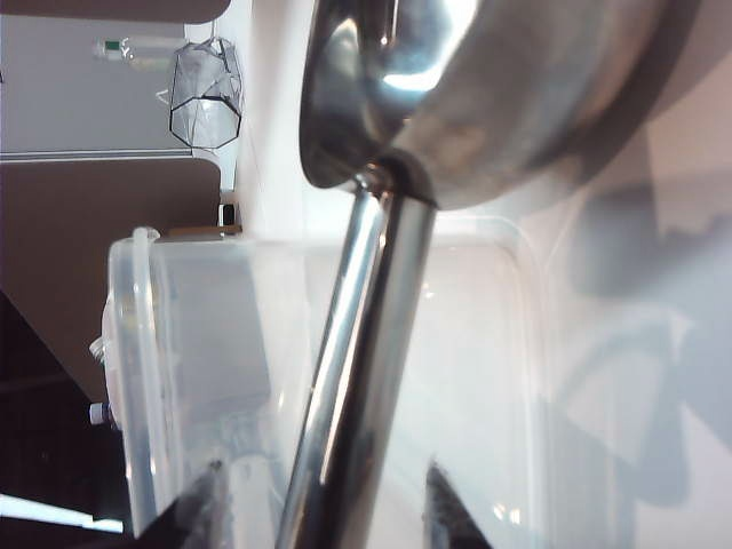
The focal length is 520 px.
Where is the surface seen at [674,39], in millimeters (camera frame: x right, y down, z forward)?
(59, -46, 103)

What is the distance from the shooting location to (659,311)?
4.39 inches

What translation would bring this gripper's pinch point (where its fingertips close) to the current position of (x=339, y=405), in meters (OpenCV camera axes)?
(0.002, -0.009, 0.014)

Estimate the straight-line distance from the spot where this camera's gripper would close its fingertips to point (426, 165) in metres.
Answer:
0.061

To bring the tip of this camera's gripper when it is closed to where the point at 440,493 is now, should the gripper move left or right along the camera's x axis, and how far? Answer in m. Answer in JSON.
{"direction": "right", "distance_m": 0.021}

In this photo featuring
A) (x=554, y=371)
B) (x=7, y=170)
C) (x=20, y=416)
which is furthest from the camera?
(x=20, y=416)

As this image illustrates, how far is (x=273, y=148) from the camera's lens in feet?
1.547

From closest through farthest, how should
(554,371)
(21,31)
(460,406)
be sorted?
(554,371) < (460,406) < (21,31)

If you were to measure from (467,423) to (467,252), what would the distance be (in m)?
0.063

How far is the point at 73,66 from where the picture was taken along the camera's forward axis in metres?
1.922

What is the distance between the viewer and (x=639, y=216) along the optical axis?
11.4 centimetres

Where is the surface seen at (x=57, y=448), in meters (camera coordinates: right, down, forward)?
(-2.049, 1.147, 3.398)

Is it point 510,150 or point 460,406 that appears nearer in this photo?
point 510,150

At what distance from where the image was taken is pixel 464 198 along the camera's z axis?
0.110 m

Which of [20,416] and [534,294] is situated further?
[20,416]

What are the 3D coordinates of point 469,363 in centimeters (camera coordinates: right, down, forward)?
(3.5, 3.2, 18.5)

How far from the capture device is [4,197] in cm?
60.9

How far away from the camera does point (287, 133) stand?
0.418 meters

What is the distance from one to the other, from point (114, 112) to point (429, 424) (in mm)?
2135

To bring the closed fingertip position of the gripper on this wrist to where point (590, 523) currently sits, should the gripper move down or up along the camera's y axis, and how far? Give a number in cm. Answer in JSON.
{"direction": "down", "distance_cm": 2.8}

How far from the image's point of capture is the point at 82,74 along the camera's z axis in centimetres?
193.6

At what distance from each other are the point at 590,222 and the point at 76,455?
405.3cm

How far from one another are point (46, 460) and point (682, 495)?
4102 mm

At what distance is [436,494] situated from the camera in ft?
0.303

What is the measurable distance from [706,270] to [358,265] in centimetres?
6.8

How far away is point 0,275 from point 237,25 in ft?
1.594

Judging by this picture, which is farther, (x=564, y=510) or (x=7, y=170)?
(x=7, y=170)
